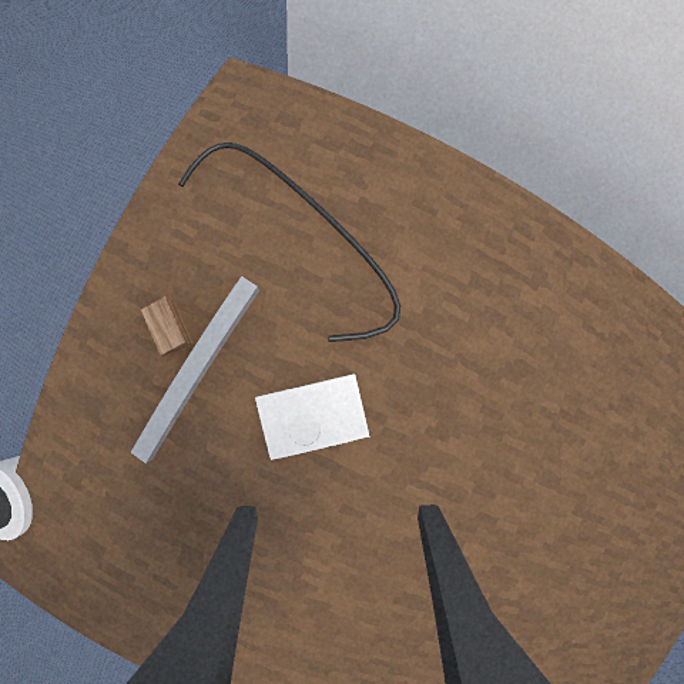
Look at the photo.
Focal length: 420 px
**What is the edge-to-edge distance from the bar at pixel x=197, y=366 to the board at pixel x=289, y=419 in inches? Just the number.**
2

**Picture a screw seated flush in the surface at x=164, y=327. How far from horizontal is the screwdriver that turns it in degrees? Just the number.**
90

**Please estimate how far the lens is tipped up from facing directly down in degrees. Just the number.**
7

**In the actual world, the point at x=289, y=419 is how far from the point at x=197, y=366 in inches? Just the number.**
4

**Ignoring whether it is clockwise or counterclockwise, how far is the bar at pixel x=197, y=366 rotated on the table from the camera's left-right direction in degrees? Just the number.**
57

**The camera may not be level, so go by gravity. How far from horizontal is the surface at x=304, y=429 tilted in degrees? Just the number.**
0

